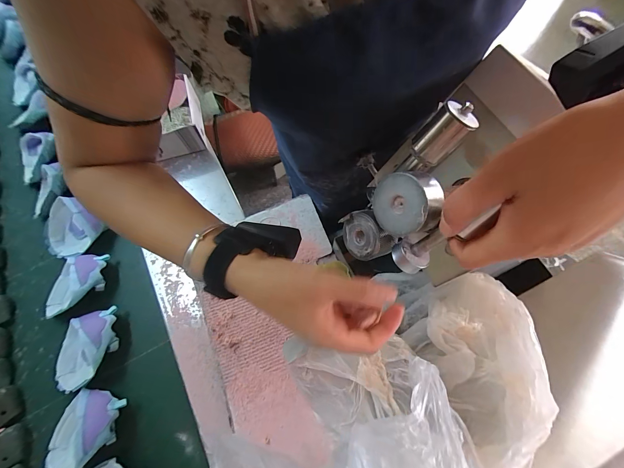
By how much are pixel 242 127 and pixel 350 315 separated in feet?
2.523

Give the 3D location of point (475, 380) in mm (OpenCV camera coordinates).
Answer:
(194, 174, 324)

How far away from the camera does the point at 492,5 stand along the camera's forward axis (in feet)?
0.649

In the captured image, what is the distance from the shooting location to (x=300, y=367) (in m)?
0.282

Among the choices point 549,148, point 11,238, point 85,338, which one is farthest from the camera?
point 11,238

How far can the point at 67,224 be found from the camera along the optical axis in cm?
67.5

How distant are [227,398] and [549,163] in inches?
22.40

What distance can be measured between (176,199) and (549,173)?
0.318 meters

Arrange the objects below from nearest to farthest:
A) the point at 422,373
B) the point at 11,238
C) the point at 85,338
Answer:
the point at 422,373 < the point at 85,338 < the point at 11,238

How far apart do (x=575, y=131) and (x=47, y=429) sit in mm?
852

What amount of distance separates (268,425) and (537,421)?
407 millimetres

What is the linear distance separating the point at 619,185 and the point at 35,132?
110.4 centimetres

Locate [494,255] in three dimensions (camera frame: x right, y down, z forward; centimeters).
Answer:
(11.7, 1.4, 17.5)

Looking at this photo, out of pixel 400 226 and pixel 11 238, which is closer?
pixel 400 226

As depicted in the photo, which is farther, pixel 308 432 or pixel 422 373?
pixel 308 432

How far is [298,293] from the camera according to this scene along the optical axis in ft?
0.696

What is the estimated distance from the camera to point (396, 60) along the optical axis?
8.63 inches

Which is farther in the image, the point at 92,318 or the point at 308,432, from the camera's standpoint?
the point at 92,318

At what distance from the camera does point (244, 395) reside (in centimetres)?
49.9

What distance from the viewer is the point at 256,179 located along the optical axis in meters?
1.499

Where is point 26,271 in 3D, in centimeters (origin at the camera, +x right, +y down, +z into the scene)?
(-69.1, 9.1, 66.0)

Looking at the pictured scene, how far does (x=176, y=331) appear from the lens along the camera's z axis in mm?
568

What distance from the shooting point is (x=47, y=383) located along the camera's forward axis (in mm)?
561
